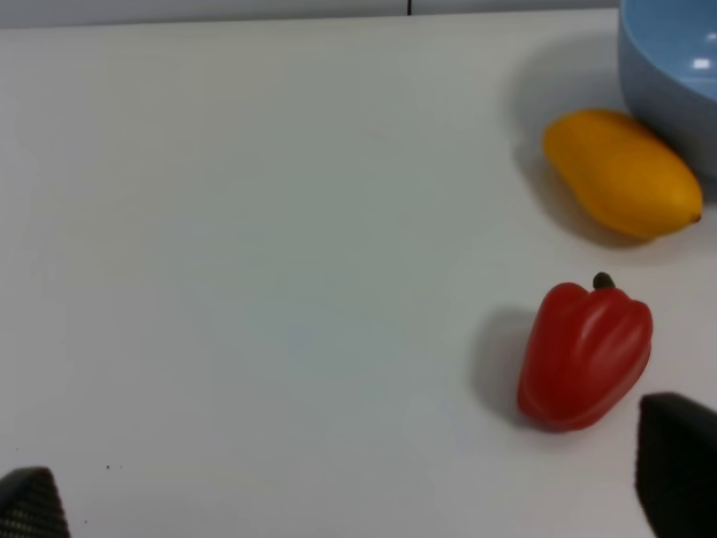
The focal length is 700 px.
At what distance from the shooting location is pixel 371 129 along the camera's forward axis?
486 millimetres

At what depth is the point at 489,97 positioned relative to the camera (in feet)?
1.676

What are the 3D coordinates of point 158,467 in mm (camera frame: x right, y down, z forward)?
(-93, 92, 326)

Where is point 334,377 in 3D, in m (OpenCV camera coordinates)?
(-0.012, 0.055, 0.357)

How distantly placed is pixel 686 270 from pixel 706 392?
0.269 feet

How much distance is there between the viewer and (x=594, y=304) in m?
0.319

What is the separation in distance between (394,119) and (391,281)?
0.484 feet

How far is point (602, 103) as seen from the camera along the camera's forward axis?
50.7 centimetres

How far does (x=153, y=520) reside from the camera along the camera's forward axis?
12.19 inches

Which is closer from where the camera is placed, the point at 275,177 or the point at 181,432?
the point at 181,432

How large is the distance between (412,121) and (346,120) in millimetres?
46

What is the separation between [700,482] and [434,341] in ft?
0.905

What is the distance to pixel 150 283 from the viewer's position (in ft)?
1.300

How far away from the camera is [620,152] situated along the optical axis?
1.332ft

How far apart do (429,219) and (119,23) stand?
0.340 metres

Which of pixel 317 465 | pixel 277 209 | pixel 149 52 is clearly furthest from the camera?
pixel 149 52

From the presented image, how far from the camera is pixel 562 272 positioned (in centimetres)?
40.3

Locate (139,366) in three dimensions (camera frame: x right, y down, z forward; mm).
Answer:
(-112, 50, 361)

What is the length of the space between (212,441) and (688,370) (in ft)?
0.798

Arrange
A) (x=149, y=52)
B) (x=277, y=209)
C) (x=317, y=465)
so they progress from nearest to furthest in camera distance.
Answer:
(x=317, y=465), (x=277, y=209), (x=149, y=52)

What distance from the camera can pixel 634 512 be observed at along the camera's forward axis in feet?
1.025

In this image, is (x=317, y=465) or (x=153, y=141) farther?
(x=153, y=141)

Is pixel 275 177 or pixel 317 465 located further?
pixel 275 177
